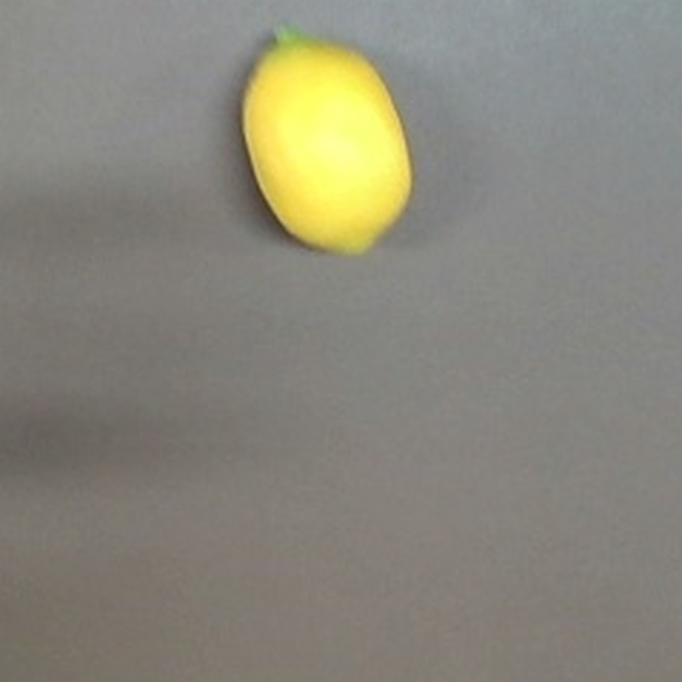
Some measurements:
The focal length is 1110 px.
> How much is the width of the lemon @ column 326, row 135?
2.3 inches.
